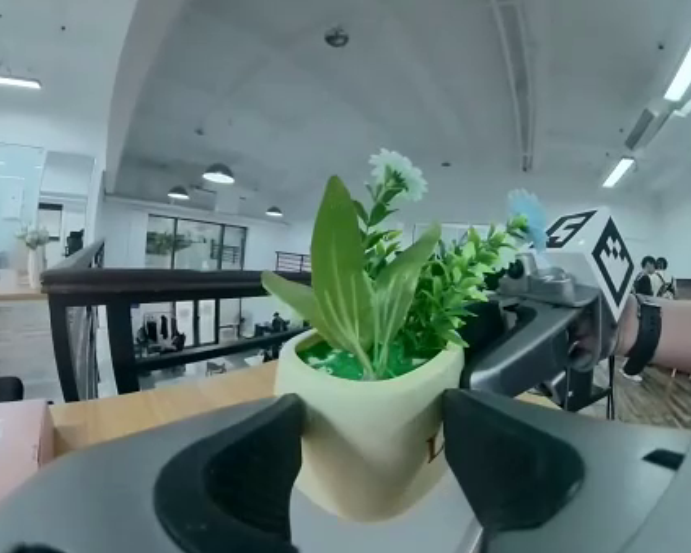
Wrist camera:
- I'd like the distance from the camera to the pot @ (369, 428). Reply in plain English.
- The depth at the pot @ (369, 428) is 0.3 ft.
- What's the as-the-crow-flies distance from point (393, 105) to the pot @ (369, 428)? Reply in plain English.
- Taking depth into account, point (393, 105) and the pot @ (369, 428) are 14.4 ft apart.
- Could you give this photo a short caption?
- Potted plant in a gripper's grasp
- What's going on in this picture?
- A gripper with dark jaws holds a cream pot of green leaves and small flowers above a wooden surface, in a bright indoor space with a dark railing and ceiling lights.
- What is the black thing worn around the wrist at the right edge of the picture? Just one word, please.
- Band
